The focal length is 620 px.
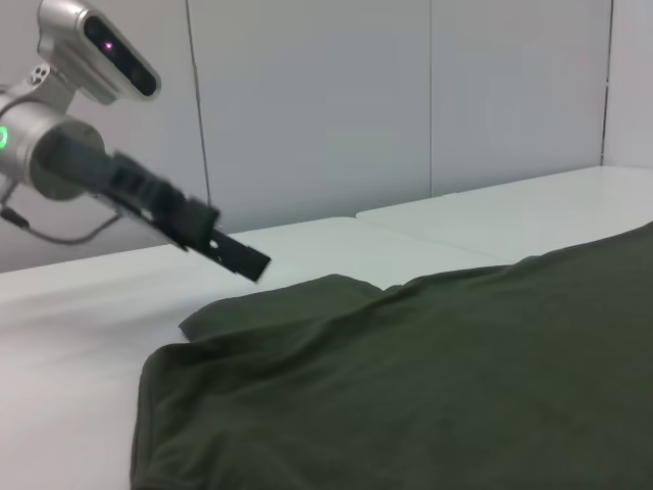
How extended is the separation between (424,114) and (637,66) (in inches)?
16.32

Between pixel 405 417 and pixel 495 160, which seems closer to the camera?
pixel 405 417

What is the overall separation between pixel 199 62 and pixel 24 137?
416 millimetres

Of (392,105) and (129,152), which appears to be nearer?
(129,152)

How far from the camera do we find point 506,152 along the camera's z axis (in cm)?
112.2

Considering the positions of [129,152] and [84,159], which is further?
[129,152]

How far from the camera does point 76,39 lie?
50.0 centimetres

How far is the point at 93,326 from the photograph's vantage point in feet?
1.82

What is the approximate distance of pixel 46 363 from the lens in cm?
48.2

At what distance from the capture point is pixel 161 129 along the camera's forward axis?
842mm

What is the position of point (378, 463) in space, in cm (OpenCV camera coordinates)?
(2.4, 11.2, 32.1)

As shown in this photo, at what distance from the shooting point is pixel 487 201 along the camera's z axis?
975 millimetres

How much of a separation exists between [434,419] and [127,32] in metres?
0.66

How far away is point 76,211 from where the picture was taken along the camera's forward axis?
814 millimetres

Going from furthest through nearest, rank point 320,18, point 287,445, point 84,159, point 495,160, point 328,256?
point 495,160 → point 320,18 → point 328,256 → point 84,159 → point 287,445

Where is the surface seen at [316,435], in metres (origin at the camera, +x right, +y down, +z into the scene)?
(-0.009, 0.106, 0.349)

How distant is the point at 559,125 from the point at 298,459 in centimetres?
99.8

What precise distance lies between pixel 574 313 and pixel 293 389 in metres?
0.24

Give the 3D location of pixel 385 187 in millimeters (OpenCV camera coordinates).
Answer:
(89, -99, 1027)

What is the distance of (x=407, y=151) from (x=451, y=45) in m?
0.18

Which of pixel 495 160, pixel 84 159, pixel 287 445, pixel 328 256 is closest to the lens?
pixel 287 445

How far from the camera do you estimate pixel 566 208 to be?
0.89 meters

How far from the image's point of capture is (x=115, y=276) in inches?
27.52
